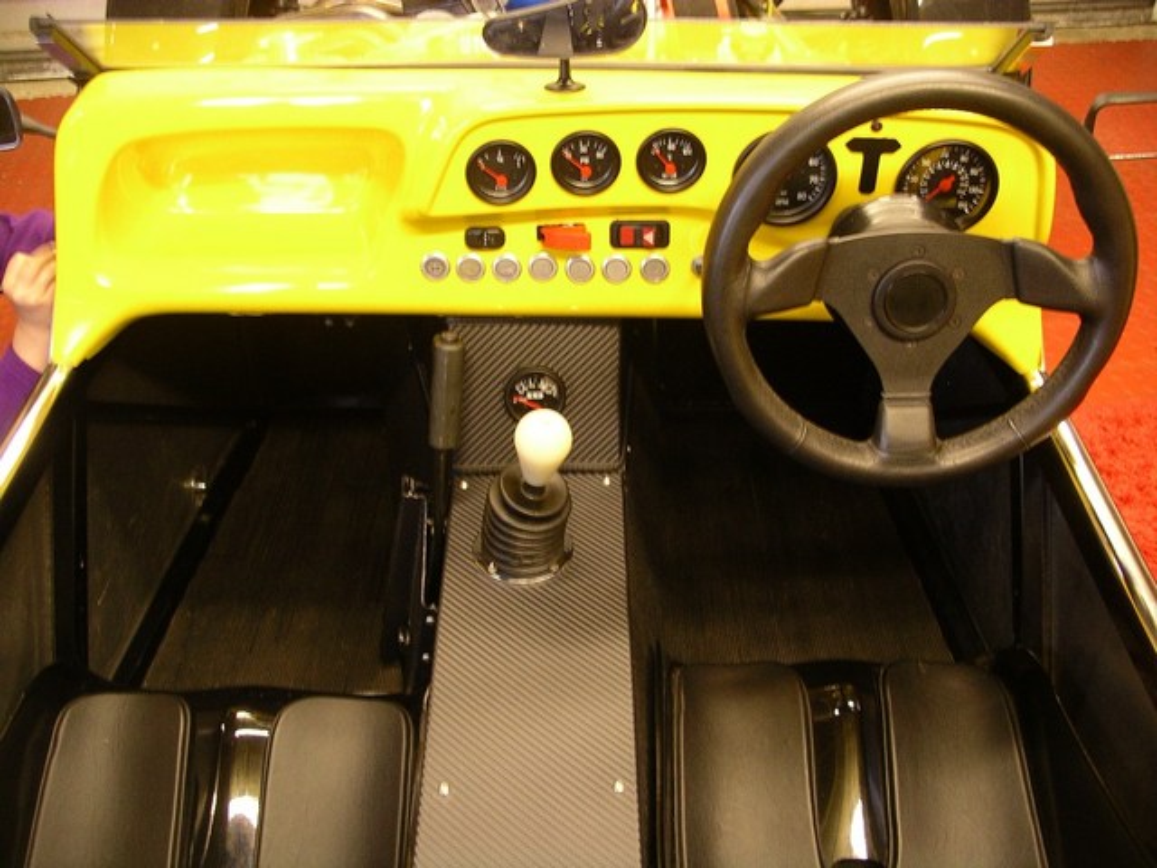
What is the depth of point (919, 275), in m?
0.92
